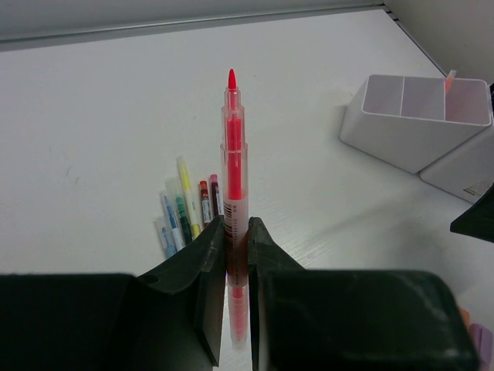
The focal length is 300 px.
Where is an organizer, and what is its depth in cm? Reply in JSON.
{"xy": [402, 119], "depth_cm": 40.8}
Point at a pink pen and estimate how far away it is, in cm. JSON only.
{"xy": [234, 147], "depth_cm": 10.5}
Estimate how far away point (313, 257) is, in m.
0.381
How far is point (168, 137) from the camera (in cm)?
41.3
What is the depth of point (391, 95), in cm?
46.6
